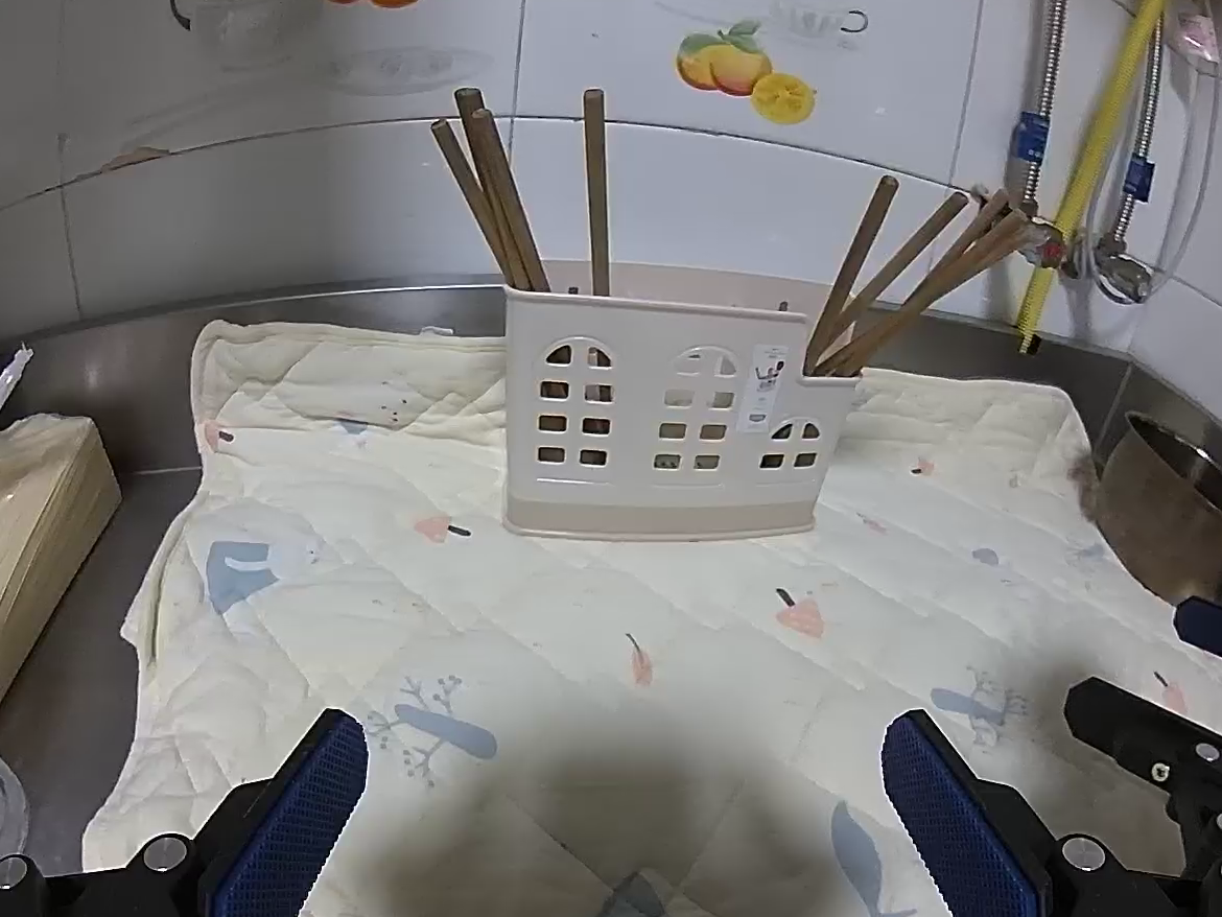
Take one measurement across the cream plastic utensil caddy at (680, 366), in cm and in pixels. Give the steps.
Physical span ≈ 15.5 cm
Opposite edges: (679, 539), (682, 269)
Span in pixels = √((682 − 679)² + (539 − 269)²) = 270 px
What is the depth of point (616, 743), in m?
0.262
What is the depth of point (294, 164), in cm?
31.8
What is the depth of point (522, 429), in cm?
32.7
